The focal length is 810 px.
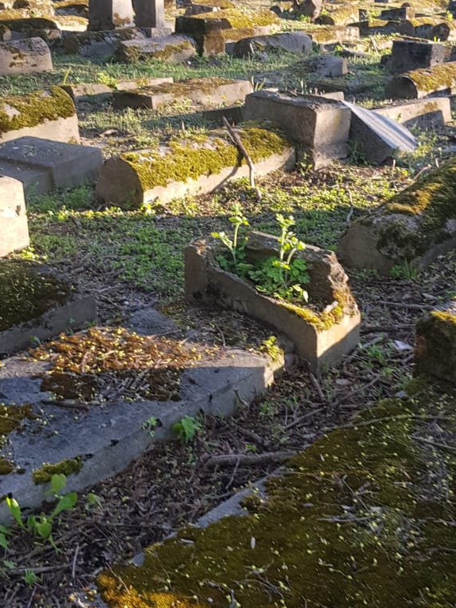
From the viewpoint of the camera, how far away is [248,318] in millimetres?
4379

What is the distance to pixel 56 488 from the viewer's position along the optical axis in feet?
10.2

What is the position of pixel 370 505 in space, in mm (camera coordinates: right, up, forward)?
(452, -636, 2541)

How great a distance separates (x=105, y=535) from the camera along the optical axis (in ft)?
10.2

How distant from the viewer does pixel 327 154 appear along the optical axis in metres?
8.36

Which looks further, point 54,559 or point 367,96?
point 367,96

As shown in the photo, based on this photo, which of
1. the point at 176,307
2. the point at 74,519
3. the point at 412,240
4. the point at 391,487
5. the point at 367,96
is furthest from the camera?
the point at 367,96

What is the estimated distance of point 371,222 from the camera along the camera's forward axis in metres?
5.77

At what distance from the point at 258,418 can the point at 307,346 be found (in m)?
0.57

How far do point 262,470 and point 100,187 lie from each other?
14.3ft

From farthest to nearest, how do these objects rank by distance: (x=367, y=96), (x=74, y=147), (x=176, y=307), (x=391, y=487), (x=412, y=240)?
(x=367, y=96) → (x=74, y=147) → (x=412, y=240) → (x=176, y=307) → (x=391, y=487)

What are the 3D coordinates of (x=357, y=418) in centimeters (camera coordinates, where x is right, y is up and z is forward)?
(49, -44, 305)

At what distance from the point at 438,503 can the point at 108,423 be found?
1.45m

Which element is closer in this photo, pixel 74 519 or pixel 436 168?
pixel 74 519

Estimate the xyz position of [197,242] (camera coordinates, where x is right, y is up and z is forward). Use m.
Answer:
(-0.17, 0.36, 4.78)

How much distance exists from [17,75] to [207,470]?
1075 centimetres

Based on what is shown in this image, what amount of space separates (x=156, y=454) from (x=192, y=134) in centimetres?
492

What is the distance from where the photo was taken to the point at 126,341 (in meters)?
3.96

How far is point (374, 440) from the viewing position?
2853 mm

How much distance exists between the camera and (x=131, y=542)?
306cm

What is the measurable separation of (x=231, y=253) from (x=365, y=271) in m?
1.46

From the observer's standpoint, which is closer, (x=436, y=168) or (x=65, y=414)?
(x=65, y=414)

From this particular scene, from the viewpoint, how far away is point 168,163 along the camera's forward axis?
7233mm
